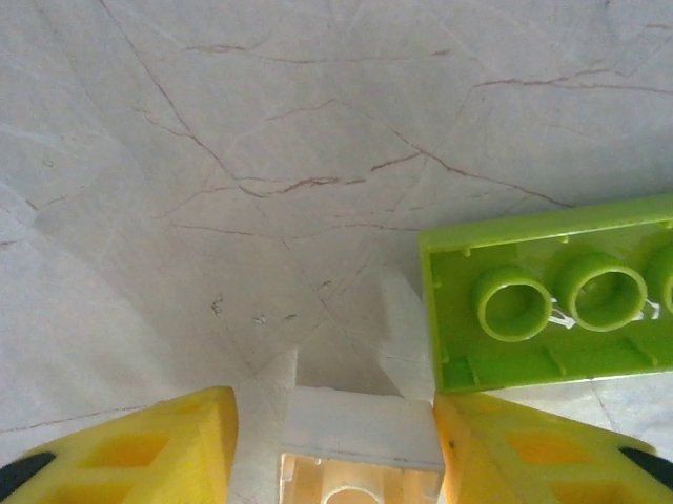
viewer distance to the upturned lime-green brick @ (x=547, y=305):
3 inches
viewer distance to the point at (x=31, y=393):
4 inches
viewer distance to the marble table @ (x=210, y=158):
3 inches
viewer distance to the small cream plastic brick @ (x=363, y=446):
3 inches
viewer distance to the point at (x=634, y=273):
3 inches
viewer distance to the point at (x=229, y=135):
3 inches
